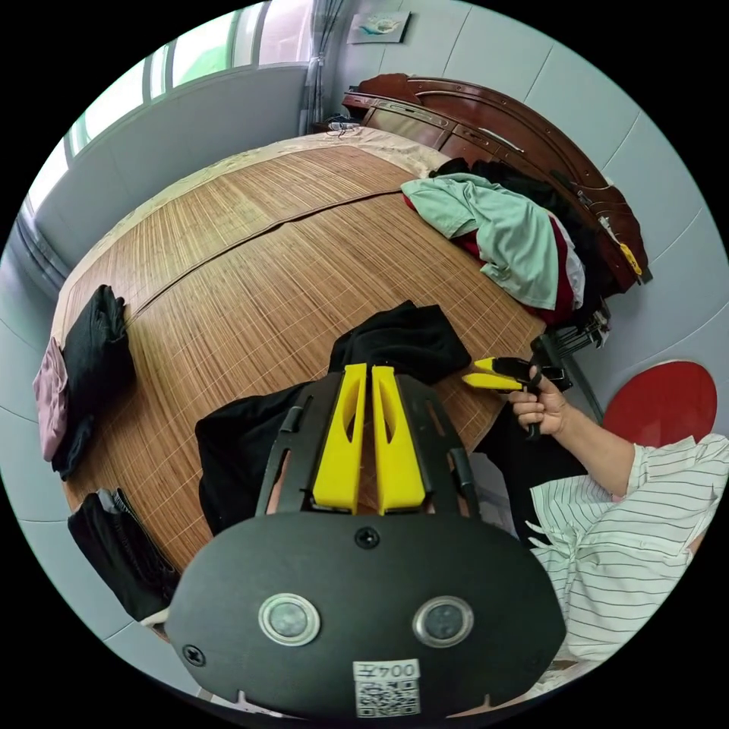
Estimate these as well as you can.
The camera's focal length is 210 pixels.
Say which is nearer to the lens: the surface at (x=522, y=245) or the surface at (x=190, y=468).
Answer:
the surface at (x=190, y=468)
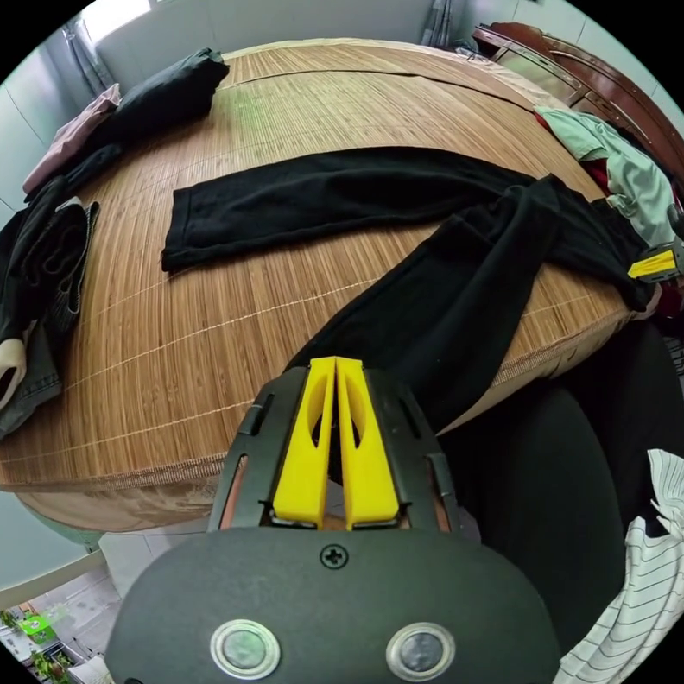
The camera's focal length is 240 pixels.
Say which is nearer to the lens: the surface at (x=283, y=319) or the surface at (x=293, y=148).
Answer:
the surface at (x=283, y=319)
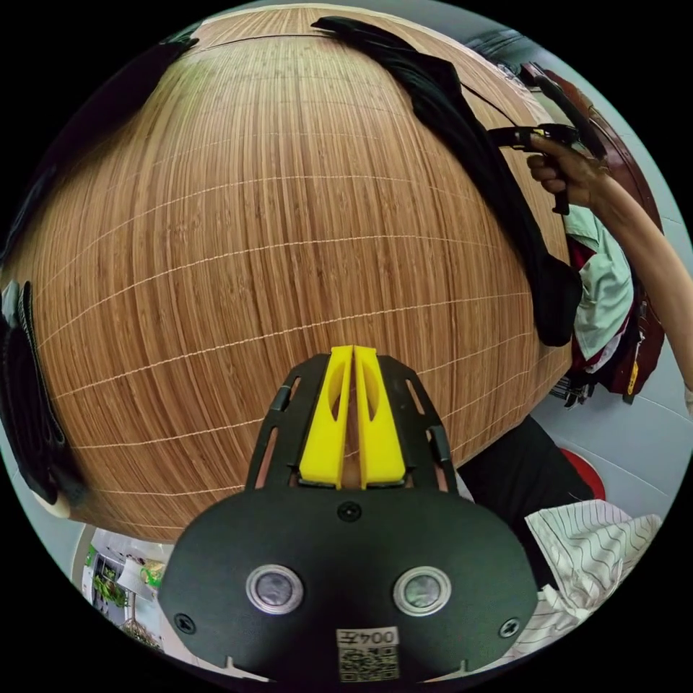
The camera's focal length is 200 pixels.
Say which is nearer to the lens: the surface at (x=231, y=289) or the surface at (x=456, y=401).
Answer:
the surface at (x=231, y=289)
